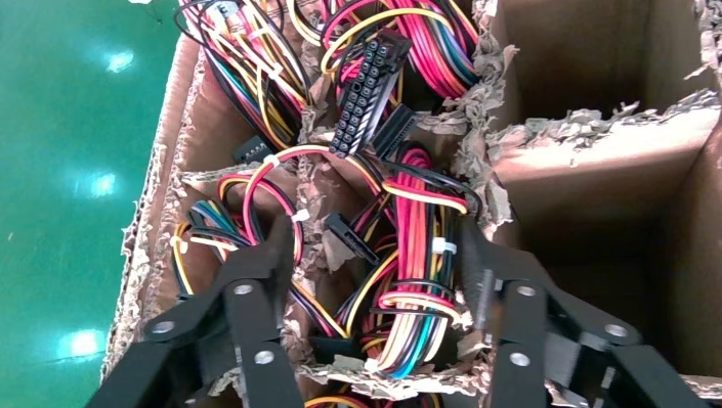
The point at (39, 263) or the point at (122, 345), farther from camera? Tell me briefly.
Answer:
The point at (39, 263) is further away.
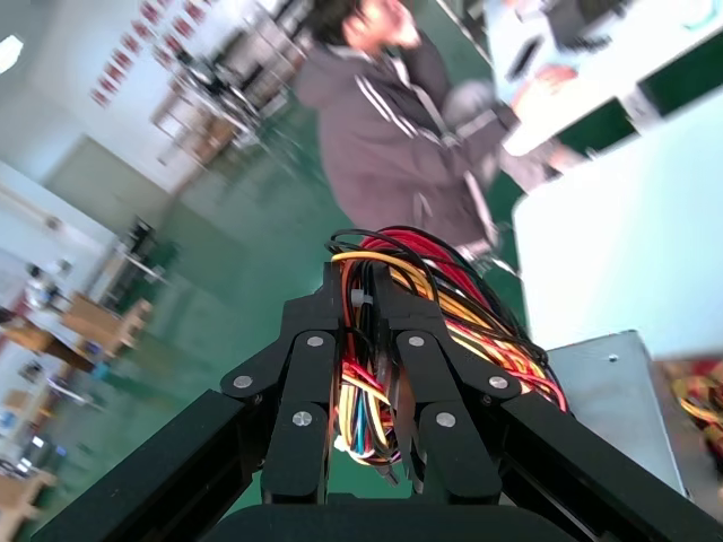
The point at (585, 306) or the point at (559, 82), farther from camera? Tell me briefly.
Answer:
The point at (559, 82) is further away.
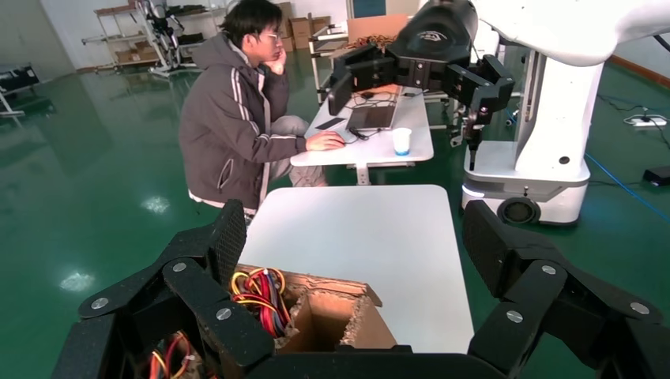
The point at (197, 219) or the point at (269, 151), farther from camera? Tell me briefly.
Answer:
The point at (197, 219) is further away.
